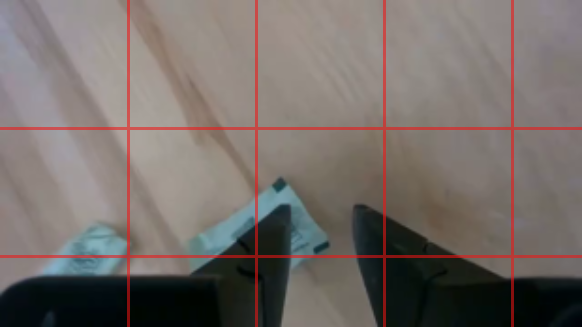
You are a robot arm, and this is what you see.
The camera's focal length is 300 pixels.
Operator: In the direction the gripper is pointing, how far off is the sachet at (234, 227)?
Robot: 1.0 centimeters
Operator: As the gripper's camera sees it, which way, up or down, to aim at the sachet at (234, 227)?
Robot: down
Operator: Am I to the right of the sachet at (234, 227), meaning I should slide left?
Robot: yep
